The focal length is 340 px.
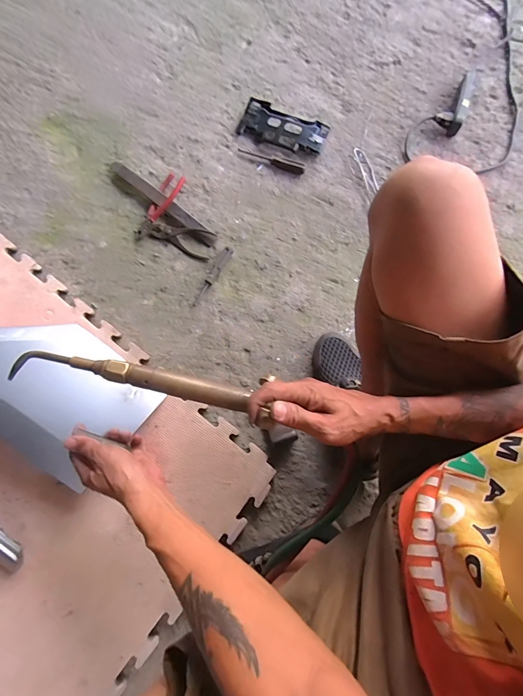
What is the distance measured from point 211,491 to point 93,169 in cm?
78.0

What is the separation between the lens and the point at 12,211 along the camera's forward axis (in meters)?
0.785

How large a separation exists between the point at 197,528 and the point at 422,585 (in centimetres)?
22.0

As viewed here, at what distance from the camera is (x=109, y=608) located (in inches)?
23.21

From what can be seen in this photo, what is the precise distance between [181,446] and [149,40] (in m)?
1.024

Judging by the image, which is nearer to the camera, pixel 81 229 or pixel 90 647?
pixel 90 647

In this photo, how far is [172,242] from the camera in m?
0.763

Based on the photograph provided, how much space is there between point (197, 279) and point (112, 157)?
383 mm

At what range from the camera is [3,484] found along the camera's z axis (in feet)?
2.062

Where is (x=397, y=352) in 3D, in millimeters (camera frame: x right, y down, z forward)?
(156, 5, 389)

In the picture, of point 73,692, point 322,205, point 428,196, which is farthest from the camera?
point 322,205

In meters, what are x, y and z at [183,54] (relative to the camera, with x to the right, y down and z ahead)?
(-0.203, -0.761, 0.878)

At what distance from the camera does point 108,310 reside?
2.412 ft

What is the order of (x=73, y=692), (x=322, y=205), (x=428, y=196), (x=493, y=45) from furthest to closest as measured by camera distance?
(x=493, y=45) → (x=322, y=205) → (x=73, y=692) → (x=428, y=196)

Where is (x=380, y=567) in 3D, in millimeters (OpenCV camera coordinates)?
(125, 230, 356)

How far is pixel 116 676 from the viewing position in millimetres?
563

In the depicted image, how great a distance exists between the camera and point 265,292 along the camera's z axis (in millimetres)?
737

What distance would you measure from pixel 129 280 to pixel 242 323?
0.270 meters

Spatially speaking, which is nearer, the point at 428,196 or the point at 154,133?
the point at 428,196

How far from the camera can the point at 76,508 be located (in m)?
0.638

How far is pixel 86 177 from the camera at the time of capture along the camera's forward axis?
2.647ft

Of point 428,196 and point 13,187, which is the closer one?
point 428,196

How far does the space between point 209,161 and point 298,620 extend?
2.840 ft
